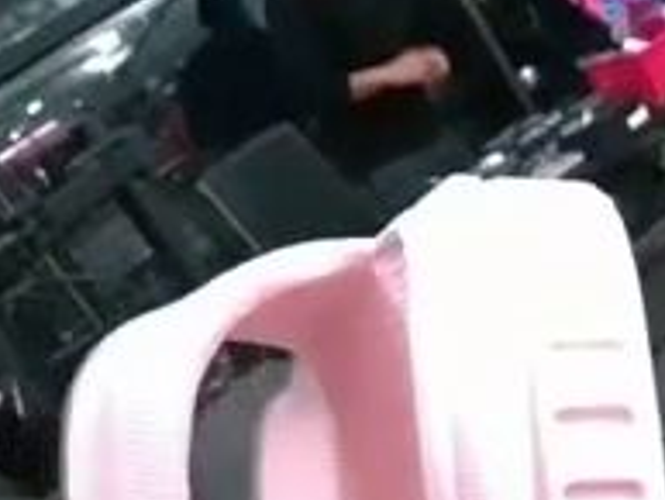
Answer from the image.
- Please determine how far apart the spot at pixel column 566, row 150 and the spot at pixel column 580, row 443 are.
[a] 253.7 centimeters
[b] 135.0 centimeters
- [a] 253.7 centimeters
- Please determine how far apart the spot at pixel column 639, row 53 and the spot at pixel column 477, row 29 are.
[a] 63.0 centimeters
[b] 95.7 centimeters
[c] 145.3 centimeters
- [c] 145.3 centimeters
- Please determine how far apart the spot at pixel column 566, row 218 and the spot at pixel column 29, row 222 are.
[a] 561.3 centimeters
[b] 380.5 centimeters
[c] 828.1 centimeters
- [b] 380.5 centimeters
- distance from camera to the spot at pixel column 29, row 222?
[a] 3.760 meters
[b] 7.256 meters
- [a] 3.760 meters
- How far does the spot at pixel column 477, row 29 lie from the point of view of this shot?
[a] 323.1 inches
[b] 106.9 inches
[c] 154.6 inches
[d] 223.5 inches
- [c] 154.6 inches
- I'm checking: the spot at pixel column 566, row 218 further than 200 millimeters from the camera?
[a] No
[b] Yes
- [a] No
